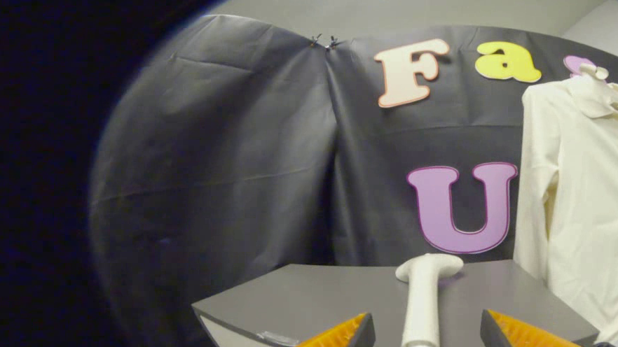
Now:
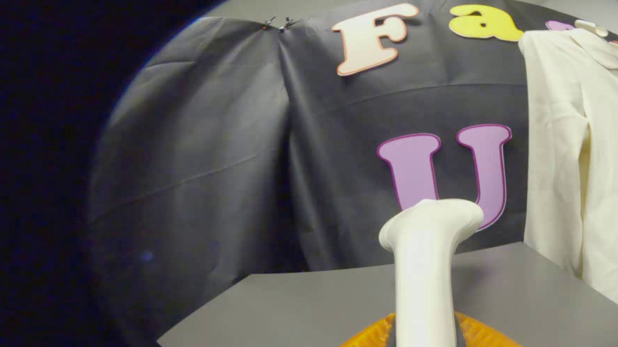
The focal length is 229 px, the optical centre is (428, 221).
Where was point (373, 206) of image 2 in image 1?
[398, 222]
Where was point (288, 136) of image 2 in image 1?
[334, 155]
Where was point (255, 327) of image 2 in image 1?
[297, 297]
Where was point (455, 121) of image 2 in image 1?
[472, 157]
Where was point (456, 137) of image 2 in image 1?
[472, 172]
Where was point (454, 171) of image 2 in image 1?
[467, 200]
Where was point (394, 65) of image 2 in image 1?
[426, 103]
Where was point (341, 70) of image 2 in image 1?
[382, 102]
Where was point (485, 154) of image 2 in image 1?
[494, 187]
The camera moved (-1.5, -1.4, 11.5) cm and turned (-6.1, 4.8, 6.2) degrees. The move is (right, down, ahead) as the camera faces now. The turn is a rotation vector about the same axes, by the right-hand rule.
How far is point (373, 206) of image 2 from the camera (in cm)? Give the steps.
In image 1: (398, 222)
Lens distortion: small
With the camera's turn undone = (398, 222) rotated by (6.1, -4.8, -6.2) degrees = (377, 202)
Disparity in x = 377 - 373 = 4 px, too small to triangulate
Depth ≈ 56.1 cm
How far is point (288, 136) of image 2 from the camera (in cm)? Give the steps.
In image 1: (334, 155)
Lens distortion: too large to triangulate
Depth ≈ 43.3 cm
